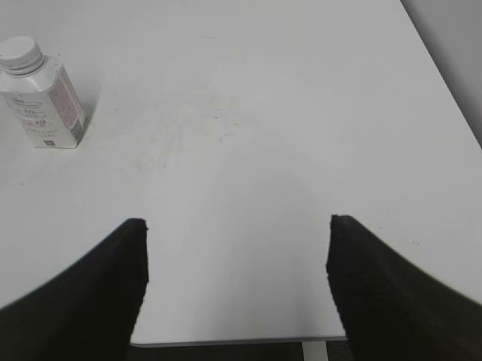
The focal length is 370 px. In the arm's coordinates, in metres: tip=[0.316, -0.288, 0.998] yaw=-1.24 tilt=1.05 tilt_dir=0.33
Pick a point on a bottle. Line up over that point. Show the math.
Bottle: at (46, 102)
Spot straight below the gripper: below the picture
Gap right in the picture: about -0.197 m
Gap up in the picture: about 0.237 m
Picture right, in the arm's axes = (cos(yaw), sin(yaw)) = (cos(-1.24), sin(-1.24)) = (0.325, -0.946)
Picture up, in the arm's axes = (-sin(yaw), cos(yaw)) = (0.946, 0.325)
Move = gap right * picture right + gap up * picture up = -0.197 * (0.325, -0.946) + 0.237 * (0.946, 0.325) = (0.160, 0.263) m
New position = tip + move = (0.316, -0.288) + (0.160, 0.263) = (0.476, -0.025) m
Distance to move = sqrt(0.160^2 + 0.263^2) = 0.308 m
Lined up already (within 0.02 m)? 0.308 >= 0.02, so no
